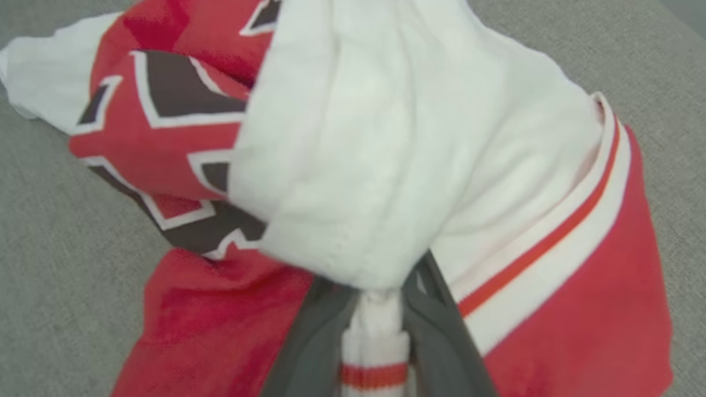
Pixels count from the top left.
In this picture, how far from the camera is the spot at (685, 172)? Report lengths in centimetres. It's roughly 19.7 cm from the lens.
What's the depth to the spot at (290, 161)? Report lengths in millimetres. The depth is 75 mm.
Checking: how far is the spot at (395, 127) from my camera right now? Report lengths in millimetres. The camera is 78 mm from the spot at (395, 127).
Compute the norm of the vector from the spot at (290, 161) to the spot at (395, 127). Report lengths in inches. Around 0.8 in, point to point.
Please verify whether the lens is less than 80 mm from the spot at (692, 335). No
